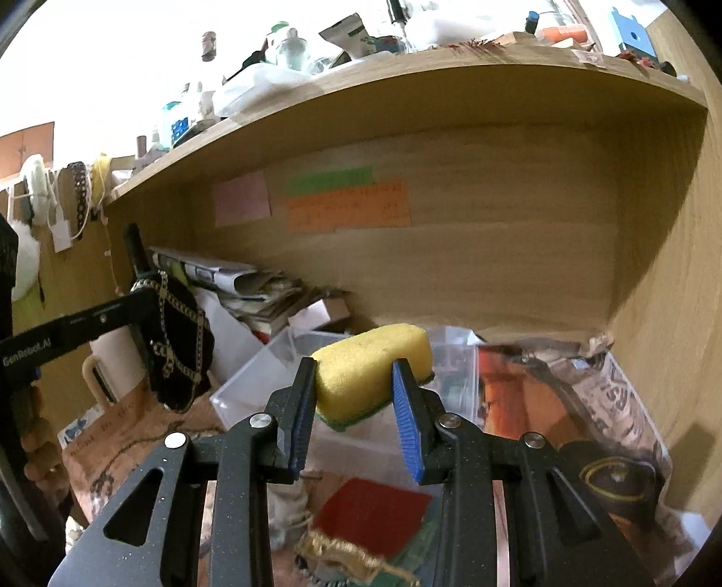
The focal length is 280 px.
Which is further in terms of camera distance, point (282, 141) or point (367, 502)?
point (282, 141)

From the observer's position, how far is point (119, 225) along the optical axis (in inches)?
14.32

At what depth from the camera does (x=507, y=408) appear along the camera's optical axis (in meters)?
0.291

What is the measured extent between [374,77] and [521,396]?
368 mm

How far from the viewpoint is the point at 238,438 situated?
2.62 inches

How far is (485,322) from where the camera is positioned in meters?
0.401

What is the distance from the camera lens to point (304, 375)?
106mm

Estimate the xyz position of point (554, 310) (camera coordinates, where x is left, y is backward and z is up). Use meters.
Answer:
(-0.286, -0.350, -0.024)

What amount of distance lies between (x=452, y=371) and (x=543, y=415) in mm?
138

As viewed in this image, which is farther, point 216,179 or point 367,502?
point 216,179

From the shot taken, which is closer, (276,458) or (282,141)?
(276,458)

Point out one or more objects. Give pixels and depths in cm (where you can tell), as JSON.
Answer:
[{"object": "clear plastic box", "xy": [249, 385]}, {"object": "red cloth", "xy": [373, 509], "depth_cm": 17.1}, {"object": "green underside", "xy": [365, 418]}, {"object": "wooden wall", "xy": [672, 315]}, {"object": "shelf", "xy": [405, 84], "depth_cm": 15.4}]

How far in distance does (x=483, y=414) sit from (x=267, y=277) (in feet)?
1.290

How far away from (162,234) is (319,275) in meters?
0.345

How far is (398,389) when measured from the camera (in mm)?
102

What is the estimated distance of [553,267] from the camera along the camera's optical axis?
1.086ft

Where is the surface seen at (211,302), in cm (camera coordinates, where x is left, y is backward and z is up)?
(23.1, -39.5, -1.3)

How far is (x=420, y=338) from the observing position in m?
0.132
